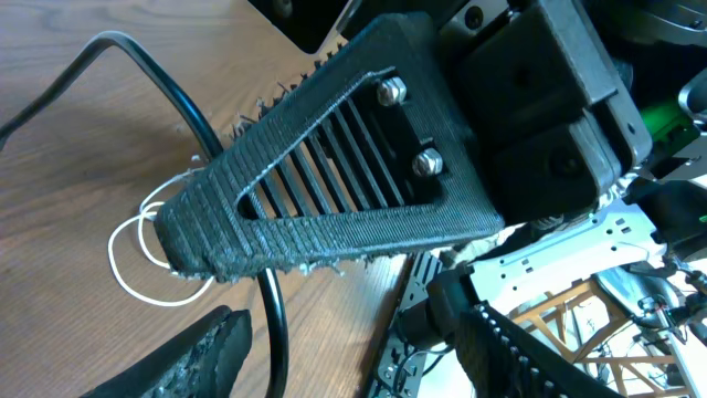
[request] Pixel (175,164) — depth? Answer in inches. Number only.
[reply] 19.3
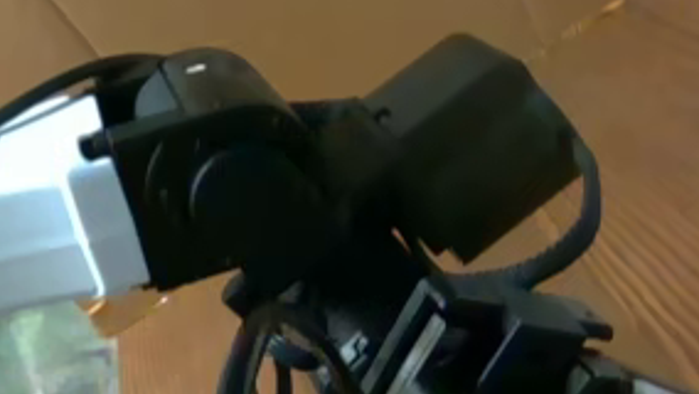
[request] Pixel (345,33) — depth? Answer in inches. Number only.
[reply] 33.1
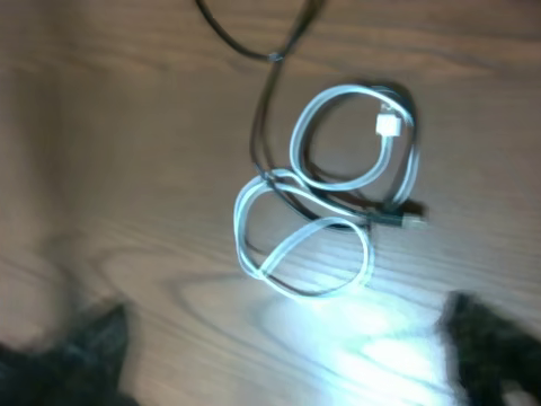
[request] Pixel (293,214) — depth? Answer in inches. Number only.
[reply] 12.4
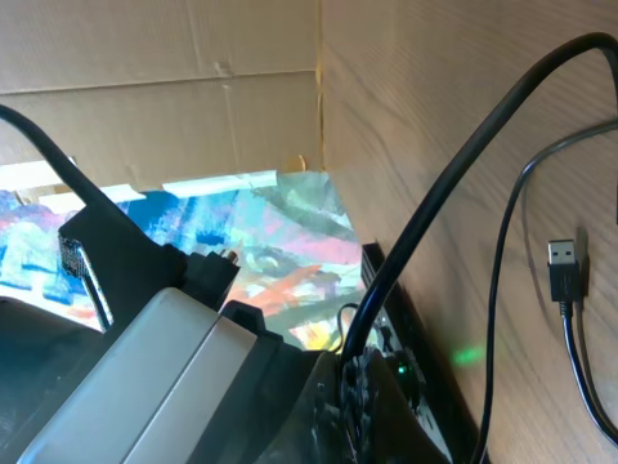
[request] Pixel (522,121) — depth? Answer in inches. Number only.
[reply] 9.2
